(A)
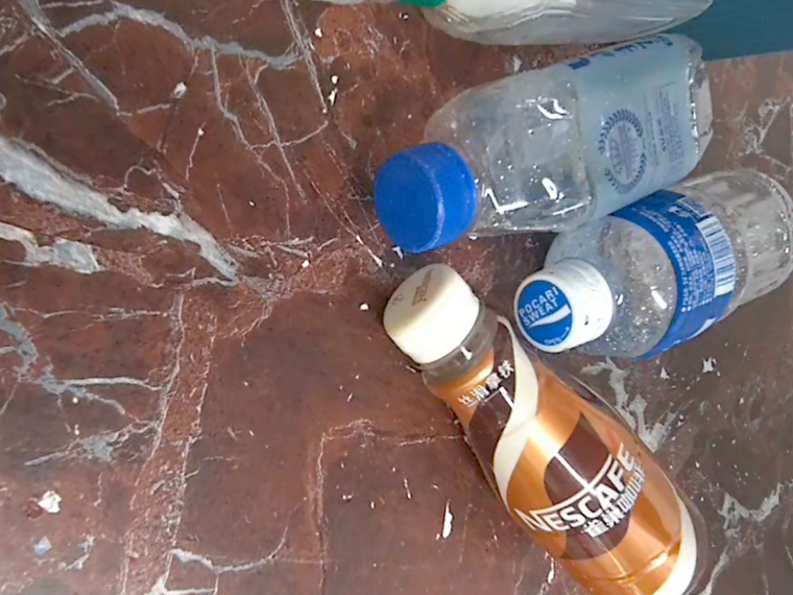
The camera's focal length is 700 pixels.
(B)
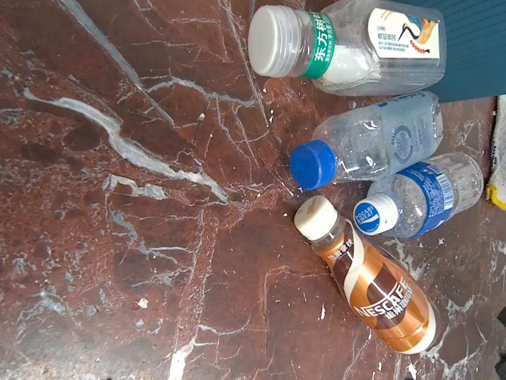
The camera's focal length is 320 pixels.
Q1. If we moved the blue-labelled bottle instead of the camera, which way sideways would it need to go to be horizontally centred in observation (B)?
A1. Left.

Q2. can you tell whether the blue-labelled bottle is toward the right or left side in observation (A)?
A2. Right.

